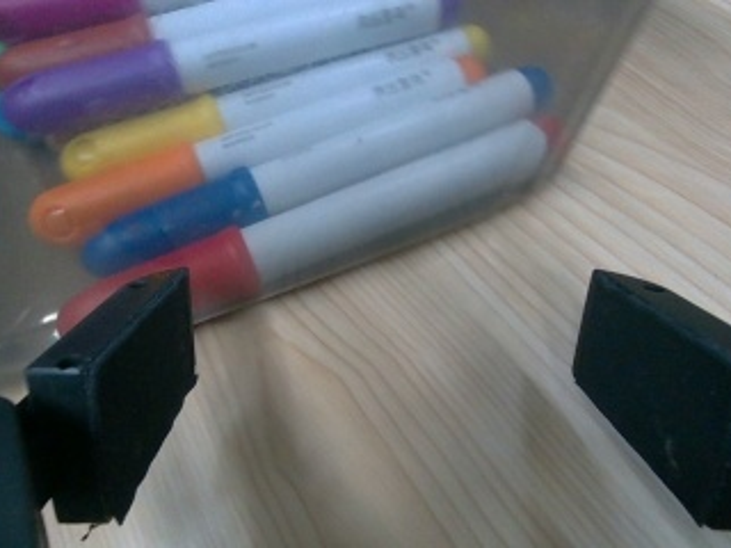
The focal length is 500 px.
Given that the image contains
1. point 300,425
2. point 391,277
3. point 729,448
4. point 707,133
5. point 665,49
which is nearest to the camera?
point 729,448

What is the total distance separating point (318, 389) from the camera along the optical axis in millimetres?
117

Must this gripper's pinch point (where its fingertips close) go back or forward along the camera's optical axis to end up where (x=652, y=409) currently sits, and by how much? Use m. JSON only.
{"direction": "back", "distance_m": 0.035}

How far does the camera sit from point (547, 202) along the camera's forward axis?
0.144 meters

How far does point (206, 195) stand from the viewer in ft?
0.407

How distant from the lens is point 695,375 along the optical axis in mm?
70

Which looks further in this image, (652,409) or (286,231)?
(286,231)

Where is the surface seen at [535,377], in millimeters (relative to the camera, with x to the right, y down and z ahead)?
(39, 24, 116)

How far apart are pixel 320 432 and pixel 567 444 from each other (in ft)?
0.174

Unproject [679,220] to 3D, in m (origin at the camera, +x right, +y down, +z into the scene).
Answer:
(0.084, -0.014, 0.138)

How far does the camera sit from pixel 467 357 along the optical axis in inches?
4.71

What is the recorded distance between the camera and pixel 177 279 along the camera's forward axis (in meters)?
0.084

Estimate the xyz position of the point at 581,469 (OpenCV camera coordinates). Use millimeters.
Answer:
(45, 41, 105)

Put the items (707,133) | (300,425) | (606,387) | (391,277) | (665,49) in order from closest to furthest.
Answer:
(606,387), (300,425), (391,277), (707,133), (665,49)

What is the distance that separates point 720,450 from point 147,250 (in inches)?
4.35

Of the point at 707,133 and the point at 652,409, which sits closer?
the point at 652,409

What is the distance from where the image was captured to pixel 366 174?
133 millimetres

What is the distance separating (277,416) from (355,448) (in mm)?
19

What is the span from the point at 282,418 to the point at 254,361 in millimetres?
16

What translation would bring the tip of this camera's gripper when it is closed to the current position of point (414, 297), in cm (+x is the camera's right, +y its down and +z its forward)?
(1.1, 0.0, 1.6)

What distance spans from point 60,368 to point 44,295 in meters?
0.081

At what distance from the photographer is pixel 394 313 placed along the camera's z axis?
0.127 metres

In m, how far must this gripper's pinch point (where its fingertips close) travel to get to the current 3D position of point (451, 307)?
0.024

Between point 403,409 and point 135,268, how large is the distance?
6.9 cm

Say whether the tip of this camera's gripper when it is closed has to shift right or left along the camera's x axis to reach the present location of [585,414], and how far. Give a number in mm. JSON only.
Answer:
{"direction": "right", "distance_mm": 46}

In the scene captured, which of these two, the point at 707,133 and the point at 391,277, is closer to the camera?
the point at 391,277

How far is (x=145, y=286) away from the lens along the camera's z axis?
3.24 inches
